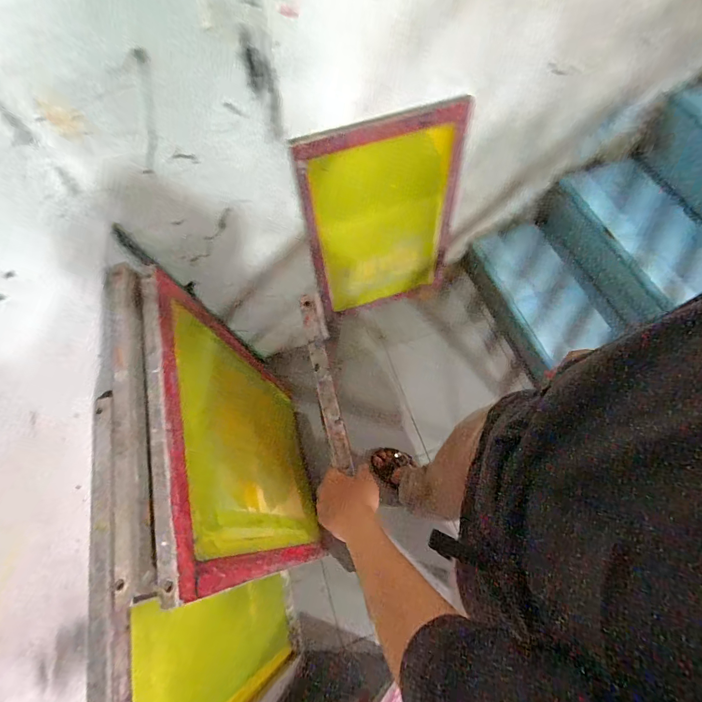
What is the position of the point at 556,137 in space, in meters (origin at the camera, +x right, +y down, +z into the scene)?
(0.623, -0.643, 1.136)

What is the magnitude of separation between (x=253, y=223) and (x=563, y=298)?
3.524 feet

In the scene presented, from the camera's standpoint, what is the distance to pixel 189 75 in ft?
1.930

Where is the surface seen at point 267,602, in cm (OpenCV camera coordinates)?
(-21.6, 65.5, 98.6)

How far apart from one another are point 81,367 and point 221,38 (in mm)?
512

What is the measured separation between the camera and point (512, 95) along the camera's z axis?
0.965m

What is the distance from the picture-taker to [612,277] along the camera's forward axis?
49.93 inches

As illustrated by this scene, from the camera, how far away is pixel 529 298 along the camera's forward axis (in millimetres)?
1364

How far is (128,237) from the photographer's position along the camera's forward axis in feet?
2.586

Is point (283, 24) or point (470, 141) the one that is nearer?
point (283, 24)

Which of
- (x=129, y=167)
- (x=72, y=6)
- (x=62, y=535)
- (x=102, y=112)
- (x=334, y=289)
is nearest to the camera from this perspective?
(x=62, y=535)

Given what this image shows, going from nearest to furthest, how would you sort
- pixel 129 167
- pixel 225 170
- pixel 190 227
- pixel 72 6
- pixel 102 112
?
pixel 72 6
pixel 102 112
pixel 129 167
pixel 225 170
pixel 190 227

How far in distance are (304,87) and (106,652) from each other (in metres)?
1.040

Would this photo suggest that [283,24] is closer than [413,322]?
Yes

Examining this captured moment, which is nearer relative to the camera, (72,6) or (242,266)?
(72,6)

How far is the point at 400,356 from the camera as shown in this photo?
141.1cm

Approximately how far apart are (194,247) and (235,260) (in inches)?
4.39

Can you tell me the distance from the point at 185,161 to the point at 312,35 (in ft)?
1.124

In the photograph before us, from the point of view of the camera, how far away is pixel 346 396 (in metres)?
1.329

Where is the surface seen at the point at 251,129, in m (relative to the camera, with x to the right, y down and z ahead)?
(-0.174, -0.392, 0.679)

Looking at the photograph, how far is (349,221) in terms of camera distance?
114.0cm

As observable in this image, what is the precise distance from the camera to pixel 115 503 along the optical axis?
1.624 ft

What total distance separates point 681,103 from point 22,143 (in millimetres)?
1589
